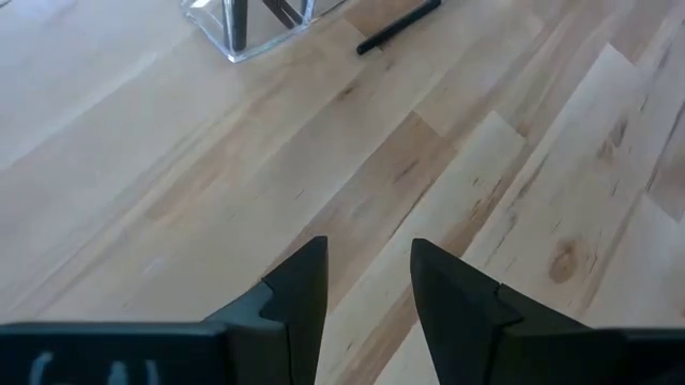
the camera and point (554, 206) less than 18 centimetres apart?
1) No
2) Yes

1)

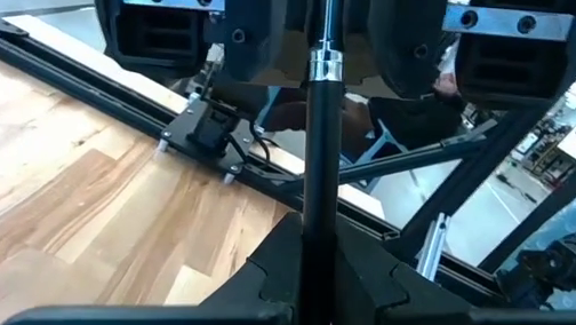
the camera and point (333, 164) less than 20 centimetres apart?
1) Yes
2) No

1)

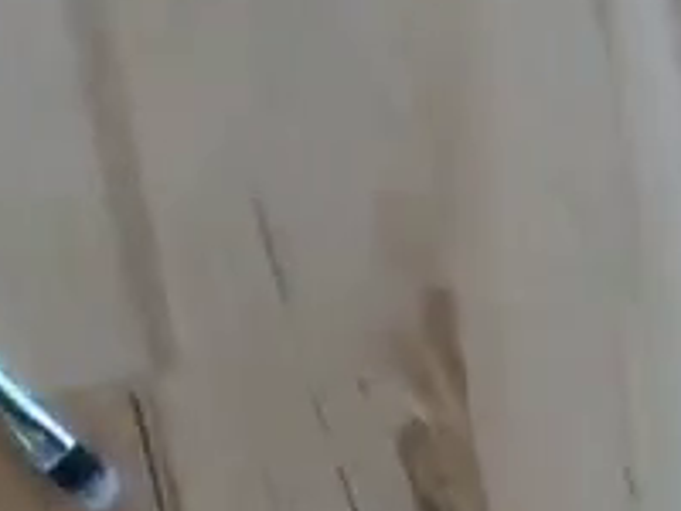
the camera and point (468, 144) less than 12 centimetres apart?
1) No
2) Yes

1)

